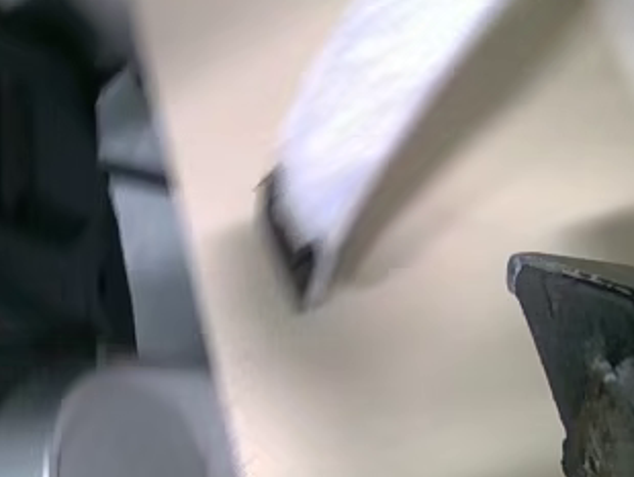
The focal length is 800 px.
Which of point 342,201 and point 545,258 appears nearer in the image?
point 545,258

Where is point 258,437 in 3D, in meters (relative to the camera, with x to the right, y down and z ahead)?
(-0.011, 0.038, 0.153)

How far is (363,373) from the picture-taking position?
0.488ft

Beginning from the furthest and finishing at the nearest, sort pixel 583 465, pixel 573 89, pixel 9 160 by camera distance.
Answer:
pixel 9 160 > pixel 573 89 > pixel 583 465

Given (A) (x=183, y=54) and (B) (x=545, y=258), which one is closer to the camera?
(B) (x=545, y=258)

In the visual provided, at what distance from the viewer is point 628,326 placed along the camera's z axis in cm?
8.1

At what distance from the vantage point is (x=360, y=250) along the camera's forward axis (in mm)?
155

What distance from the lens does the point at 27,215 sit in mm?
287

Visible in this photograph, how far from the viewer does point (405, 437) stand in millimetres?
143

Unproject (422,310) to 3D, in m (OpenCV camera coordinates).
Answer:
(0.018, 0.013, 0.147)

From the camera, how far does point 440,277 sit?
0.484 ft

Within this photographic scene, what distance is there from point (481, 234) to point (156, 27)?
9.5 centimetres

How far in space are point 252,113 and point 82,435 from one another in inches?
5.14

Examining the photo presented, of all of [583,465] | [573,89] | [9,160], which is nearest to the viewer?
[583,465]

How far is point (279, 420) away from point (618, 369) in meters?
0.081

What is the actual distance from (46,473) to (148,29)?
0.449 ft

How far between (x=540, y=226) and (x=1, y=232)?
0.668 ft

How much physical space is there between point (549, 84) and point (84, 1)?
0.905 ft

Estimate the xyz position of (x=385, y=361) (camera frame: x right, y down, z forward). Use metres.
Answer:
(0.012, 0.022, 0.148)

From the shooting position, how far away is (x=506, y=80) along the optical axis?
0.491ft

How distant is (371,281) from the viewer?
0.152m

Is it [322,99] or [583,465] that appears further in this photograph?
[322,99]

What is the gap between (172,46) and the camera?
0.188m
